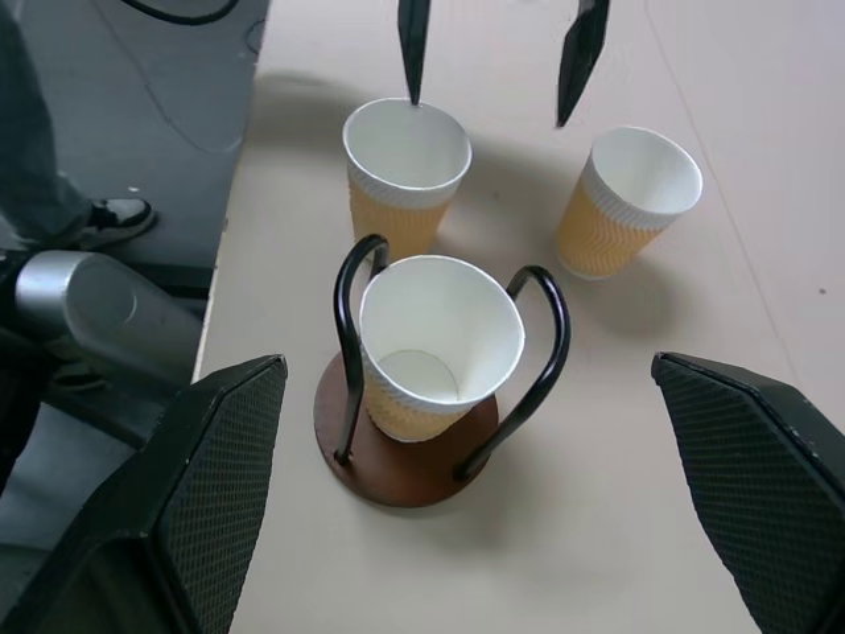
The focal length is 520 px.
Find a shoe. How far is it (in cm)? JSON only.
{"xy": [119, 218], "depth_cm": 116.6}
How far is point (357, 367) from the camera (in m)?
0.184
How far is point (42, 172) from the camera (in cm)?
93.0
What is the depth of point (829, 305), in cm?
40.3
